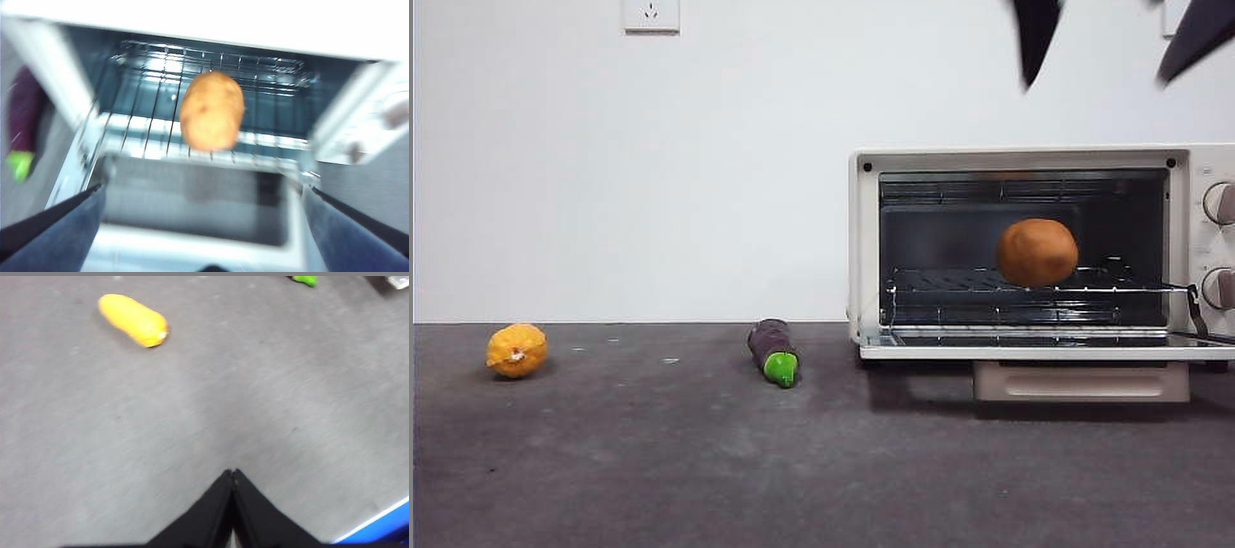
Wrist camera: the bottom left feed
Measured from the fingertips in the gripper frame, the yellow-orange lumpy fruit @ x=133, y=320 lies 13.7 centimeters left, 3.3 centimeters up and 36.6 centimeters forward.
